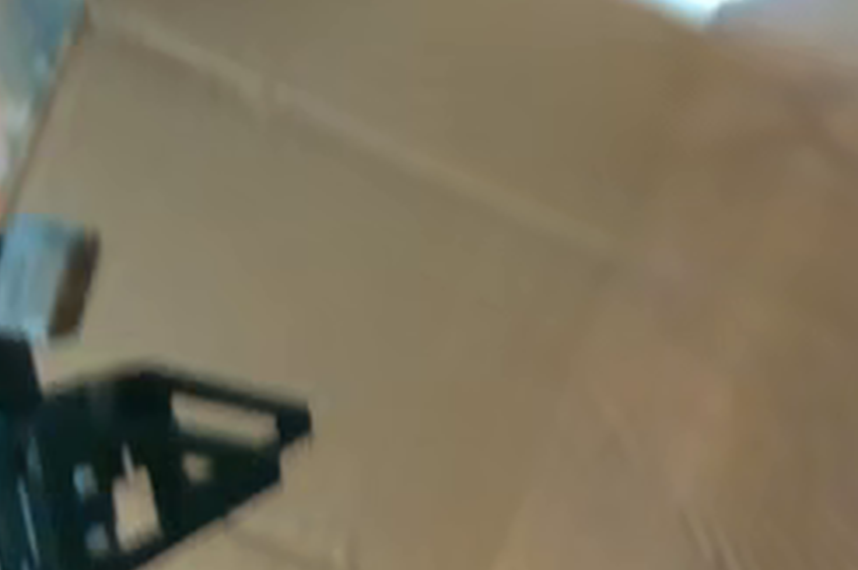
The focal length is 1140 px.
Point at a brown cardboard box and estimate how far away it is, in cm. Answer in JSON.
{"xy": [355, 305], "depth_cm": 103.9}
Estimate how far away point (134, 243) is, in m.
1.026
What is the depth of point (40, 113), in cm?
101.0
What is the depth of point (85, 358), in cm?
104.8
